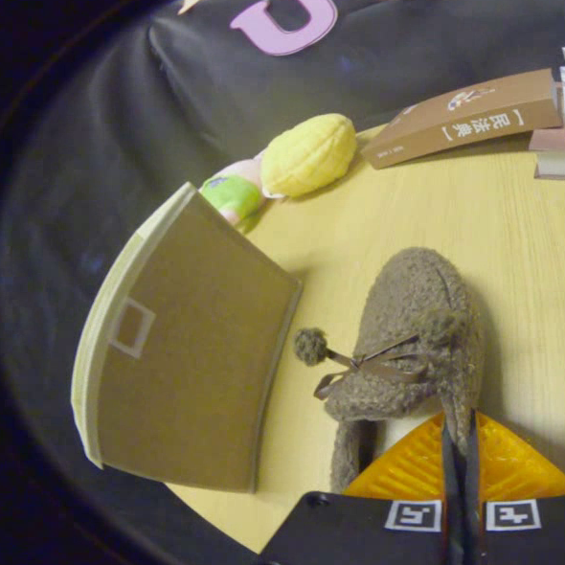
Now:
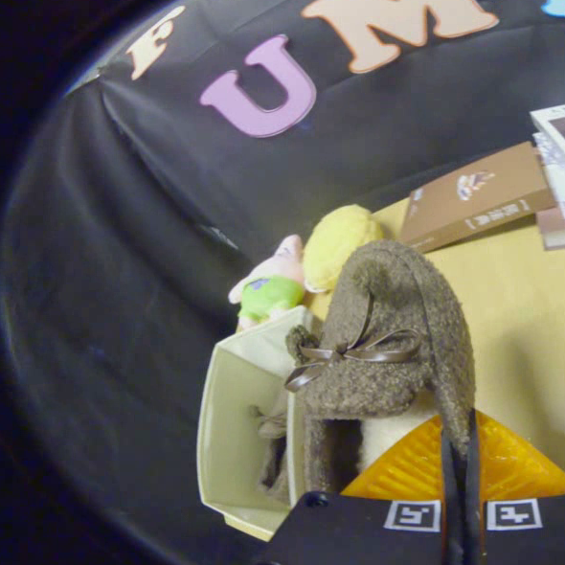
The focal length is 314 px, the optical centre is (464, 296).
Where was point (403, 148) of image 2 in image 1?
[418, 72]
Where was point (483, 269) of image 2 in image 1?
[452, 192]
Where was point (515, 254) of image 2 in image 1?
[497, 178]
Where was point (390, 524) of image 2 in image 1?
on the gripper
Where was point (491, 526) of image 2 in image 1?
on the gripper
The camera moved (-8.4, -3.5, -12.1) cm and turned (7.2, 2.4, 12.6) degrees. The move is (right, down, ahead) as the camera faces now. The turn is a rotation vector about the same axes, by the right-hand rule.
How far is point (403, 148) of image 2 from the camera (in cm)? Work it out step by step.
In image 1: (418, 72)
Lens distortion: too large to triangulate
Depth ≈ 68.4 cm
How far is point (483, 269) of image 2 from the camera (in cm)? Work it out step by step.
In image 1: (452, 192)
Lens distortion: too large to triangulate
Depth ≈ 45.5 cm
